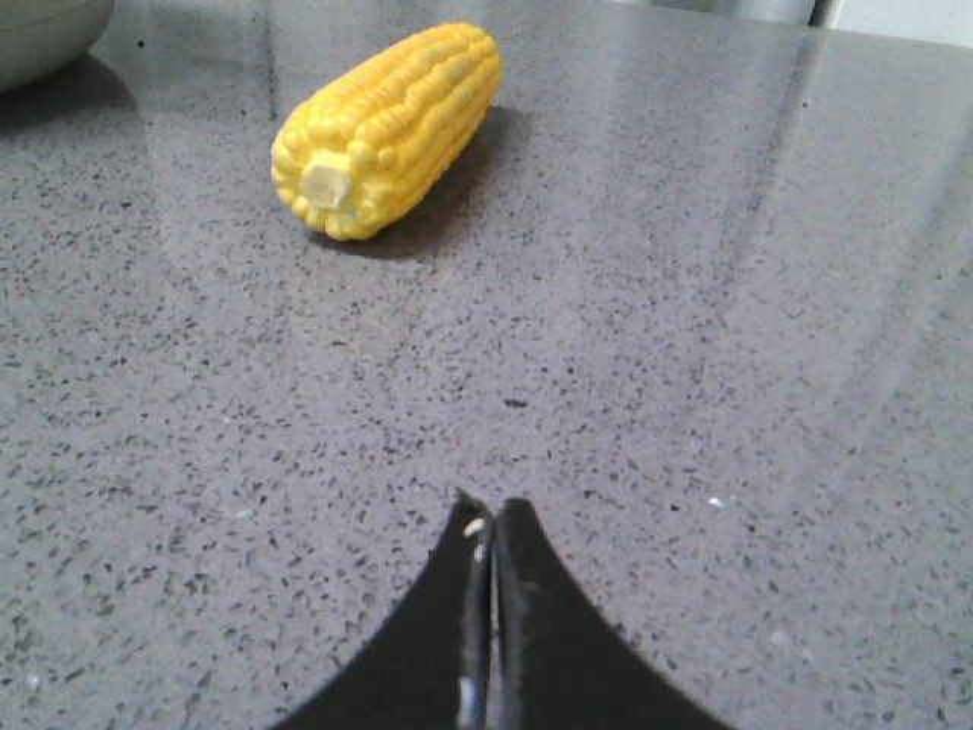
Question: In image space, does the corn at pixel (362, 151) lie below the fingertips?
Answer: No.

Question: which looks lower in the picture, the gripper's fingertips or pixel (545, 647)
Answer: Pixel (545, 647) is lower in the picture.

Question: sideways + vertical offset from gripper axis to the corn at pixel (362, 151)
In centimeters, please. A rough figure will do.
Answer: It's 4 cm to the left and 5 cm up.

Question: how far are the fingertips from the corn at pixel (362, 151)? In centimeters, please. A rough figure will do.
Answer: The gap is 15 cm.

